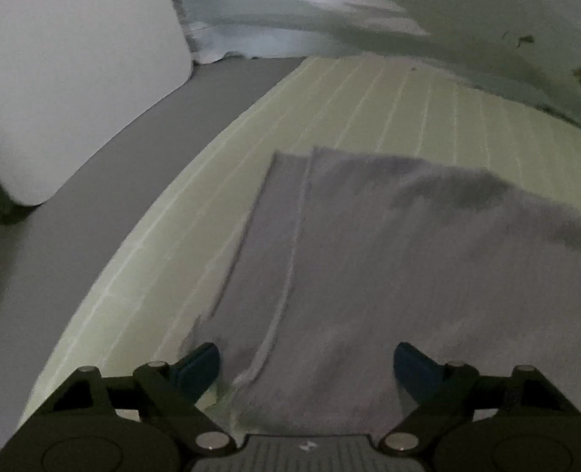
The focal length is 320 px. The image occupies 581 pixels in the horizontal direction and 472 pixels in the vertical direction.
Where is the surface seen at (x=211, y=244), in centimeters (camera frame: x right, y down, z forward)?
(-5.8, 0.6, 23.1)

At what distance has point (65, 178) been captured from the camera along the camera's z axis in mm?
329

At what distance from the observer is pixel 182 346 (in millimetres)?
180

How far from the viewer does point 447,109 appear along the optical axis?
35.3 cm

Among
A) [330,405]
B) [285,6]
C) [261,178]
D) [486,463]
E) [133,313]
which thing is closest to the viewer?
[486,463]

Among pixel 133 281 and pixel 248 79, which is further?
pixel 248 79

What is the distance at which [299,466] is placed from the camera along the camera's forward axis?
0.157ft

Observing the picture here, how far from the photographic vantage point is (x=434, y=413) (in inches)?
2.49

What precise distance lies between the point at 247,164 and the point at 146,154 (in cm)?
13.5

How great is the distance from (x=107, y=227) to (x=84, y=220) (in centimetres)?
4.2

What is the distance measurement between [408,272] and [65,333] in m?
0.256

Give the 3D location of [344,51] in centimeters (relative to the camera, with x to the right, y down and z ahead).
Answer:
(8.7, -32.0, 47.8)

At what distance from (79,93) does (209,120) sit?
0.608 ft

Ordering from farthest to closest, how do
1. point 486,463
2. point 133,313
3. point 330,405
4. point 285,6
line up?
point 285,6 > point 133,313 > point 330,405 > point 486,463

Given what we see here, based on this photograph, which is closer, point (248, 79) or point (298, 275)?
point (298, 275)

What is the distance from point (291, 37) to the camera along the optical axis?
486 mm

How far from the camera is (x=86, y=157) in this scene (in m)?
0.353

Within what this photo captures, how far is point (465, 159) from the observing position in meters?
0.282

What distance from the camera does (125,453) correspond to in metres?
0.046

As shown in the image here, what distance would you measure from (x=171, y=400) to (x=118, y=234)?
8.70 inches

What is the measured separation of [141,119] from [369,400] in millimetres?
446

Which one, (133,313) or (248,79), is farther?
(248,79)

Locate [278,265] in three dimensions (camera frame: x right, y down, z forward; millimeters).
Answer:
(-8, 20, 217)
